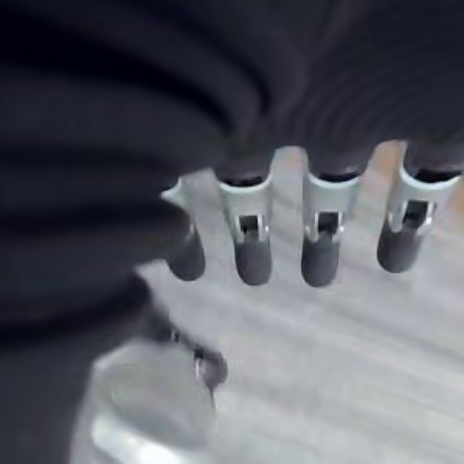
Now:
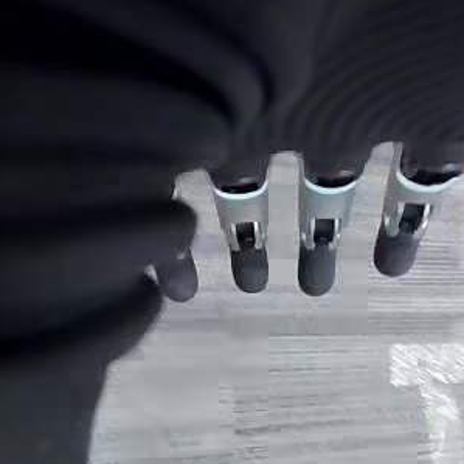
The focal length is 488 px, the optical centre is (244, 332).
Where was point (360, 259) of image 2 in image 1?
[401, 452]
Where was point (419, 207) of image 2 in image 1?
on the gripper
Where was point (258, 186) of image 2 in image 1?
on the gripper
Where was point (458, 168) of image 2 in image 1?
on the gripper
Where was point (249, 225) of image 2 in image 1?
on the gripper
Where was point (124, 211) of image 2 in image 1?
on the gripper
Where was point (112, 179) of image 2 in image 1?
on the gripper
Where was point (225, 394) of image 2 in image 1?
out of view
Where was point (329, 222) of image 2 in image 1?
on the gripper
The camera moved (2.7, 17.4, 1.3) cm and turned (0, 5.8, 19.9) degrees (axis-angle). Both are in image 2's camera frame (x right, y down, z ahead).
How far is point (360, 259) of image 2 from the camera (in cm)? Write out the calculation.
In image 1: (401, 452)
Lens distortion: small
Corrected for the turn = (401, 452) rotated by (0, -5.8, -19.9) degrees = (379, 398)
Parallax in y = 398 - 259 = 139 px
Pixels from centre = 398 - 332 = 66 px
Depth = (focal length · move down - pixels from centre · move ahead) / parallax = (488 · 17.4 - 66 · 1.3) / 139 = (8491.2 - 85.8) / 139 = 8405.4 / 139 = 60.5 cm
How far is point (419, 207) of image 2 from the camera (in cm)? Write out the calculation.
In image 1: it moves with the camera, so can't triangulate
Estimated depth ≈ 14.2 cm
